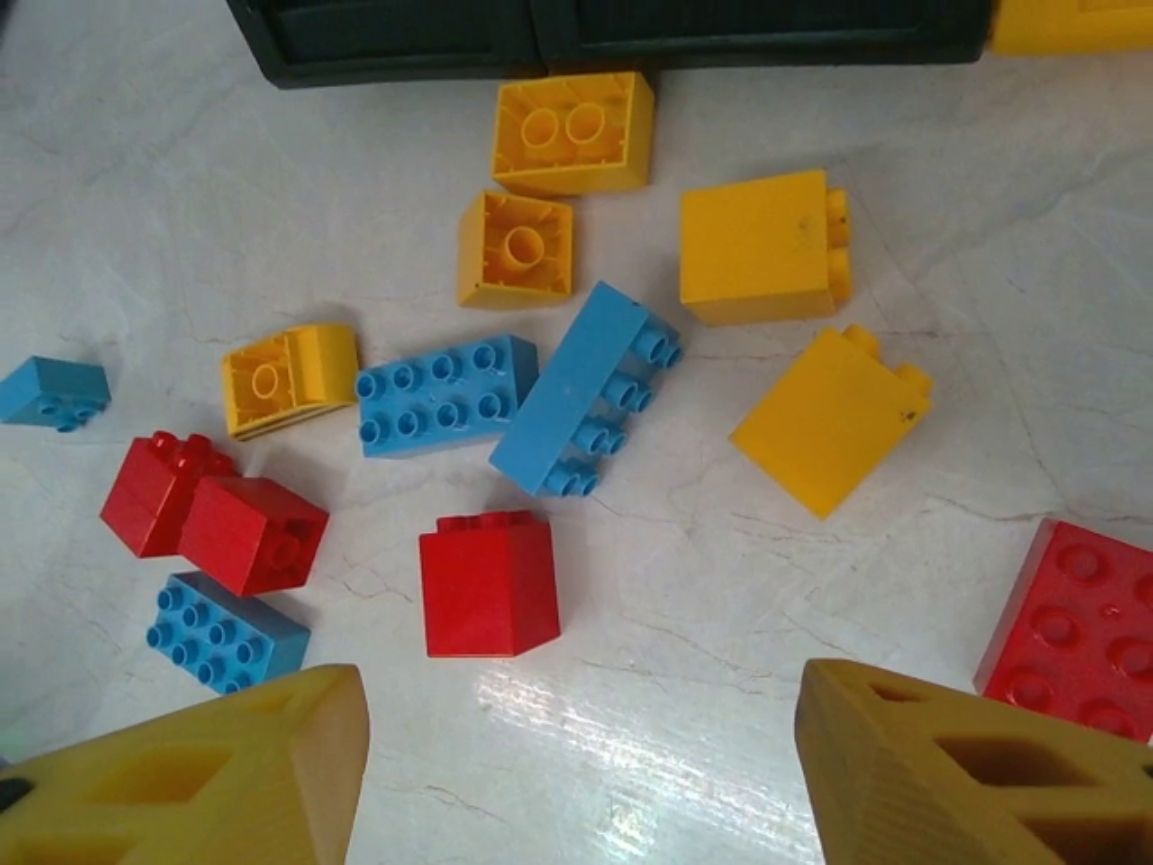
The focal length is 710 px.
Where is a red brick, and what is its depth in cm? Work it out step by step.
Position in the image: (489, 581)
Edges: (482, 514), (494, 656)
Apparent size = √((494 − 482)² + (656 − 514)²) = 143 px
True size ≈ 4.3 cm
Distance from the camera = focal length × true size / apparent size = 710 × 4.3 / 143 = 21.3 cm
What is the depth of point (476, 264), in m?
0.225
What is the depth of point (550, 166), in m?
0.230
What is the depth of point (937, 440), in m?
0.193
